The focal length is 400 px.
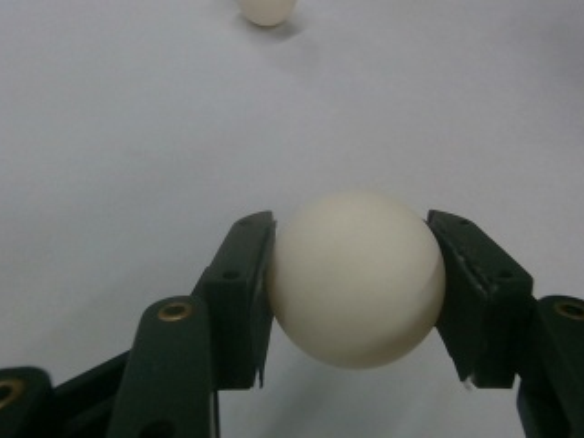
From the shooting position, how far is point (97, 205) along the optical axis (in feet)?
0.557

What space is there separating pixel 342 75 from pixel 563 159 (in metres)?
0.140

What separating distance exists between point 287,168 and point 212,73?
0.079 metres

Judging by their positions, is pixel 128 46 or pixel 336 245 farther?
pixel 128 46

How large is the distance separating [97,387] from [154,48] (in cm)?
21.5

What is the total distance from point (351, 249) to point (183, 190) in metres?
0.128

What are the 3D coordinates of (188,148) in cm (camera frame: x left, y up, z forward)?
(4.9, 3.4, 19.3)

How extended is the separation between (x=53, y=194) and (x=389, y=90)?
0.611 ft

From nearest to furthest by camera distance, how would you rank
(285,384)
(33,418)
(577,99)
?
(33,418)
(285,384)
(577,99)

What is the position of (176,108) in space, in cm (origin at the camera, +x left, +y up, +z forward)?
(6.0, 5.7, 20.7)

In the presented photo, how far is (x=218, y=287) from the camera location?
74mm

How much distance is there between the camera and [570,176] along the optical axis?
0.710 feet

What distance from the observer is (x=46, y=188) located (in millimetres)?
172

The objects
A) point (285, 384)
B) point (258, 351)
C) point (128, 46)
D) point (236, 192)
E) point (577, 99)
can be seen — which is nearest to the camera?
point (258, 351)

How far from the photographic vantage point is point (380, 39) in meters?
0.268

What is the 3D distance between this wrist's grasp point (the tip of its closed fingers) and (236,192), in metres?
0.083

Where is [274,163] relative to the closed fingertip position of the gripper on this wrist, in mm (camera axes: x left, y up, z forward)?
(24, 34, 83)

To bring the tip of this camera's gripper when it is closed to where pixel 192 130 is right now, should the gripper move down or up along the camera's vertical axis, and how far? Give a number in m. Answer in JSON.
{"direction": "up", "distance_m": 0.051}

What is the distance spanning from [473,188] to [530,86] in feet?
0.384

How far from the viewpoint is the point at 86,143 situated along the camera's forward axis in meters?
0.188

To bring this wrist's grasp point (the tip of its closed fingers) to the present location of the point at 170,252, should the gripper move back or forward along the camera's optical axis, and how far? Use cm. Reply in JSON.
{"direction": "forward", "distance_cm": 5.0}

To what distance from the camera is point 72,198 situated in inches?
6.71

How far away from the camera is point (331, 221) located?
7.0cm

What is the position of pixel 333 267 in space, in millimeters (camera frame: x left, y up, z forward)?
(-7, -8, 67)

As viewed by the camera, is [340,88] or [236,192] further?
[340,88]

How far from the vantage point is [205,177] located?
0.184 metres

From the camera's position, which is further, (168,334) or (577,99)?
(577,99)
